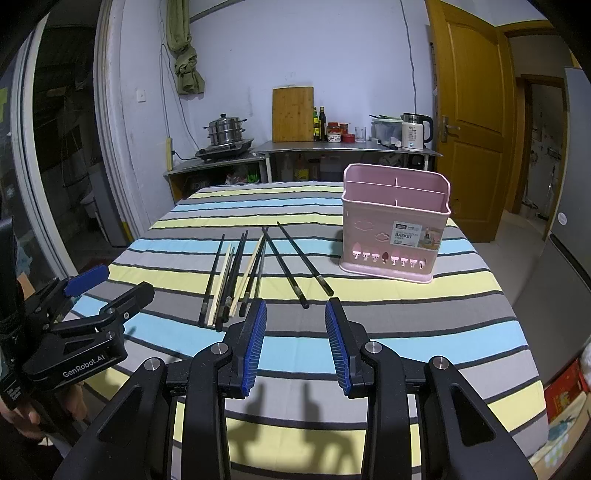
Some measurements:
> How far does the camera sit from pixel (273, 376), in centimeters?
Approximately 20.2 cm.
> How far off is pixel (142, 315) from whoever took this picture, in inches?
Approximately 10.9 in.
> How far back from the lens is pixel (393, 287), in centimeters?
Approximately 29.3 cm.
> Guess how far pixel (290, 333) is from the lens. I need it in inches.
Approximately 9.7 in.
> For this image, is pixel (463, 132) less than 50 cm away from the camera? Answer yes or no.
No.
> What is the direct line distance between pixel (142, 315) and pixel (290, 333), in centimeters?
Approximately 22.7 cm.
